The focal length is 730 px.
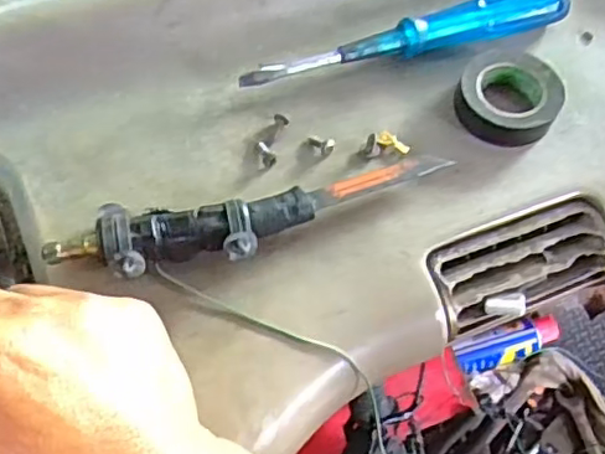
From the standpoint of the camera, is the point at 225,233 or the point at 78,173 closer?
the point at 225,233

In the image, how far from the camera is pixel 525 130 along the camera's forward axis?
383 mm

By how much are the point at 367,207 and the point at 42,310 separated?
165 millimetres

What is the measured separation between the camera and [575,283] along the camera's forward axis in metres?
0.38

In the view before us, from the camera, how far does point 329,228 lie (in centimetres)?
35.8

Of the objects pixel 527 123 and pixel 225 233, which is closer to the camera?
pixel 225 233

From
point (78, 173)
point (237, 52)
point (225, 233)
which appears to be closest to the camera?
point (225, 233)

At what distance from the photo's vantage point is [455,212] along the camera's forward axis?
0.37 meters

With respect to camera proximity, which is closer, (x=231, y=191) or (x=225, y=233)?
(x=225, y=233)

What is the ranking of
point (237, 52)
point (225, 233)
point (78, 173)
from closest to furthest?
1. point (225, 233)
2. point (78, 173)
3. point (237, 52)

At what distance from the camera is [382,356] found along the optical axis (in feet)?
1.15

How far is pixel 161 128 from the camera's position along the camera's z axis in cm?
38.8

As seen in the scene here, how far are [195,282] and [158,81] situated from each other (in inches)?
4.94

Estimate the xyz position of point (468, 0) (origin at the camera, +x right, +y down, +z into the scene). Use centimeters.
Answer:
(9.3, -12.7, 41.4)

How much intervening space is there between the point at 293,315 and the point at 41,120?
173 millimetres

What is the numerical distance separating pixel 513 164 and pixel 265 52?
150mm

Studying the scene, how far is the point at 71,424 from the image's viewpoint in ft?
0.81

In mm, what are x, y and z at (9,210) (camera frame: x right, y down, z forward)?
(-152, -9, 373)

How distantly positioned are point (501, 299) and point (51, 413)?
0.22 meters

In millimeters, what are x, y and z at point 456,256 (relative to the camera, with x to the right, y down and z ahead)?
(78, 15, 369)

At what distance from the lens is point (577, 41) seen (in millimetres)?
427

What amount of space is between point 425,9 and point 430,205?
12.2 centimetres

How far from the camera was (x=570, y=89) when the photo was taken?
413mm
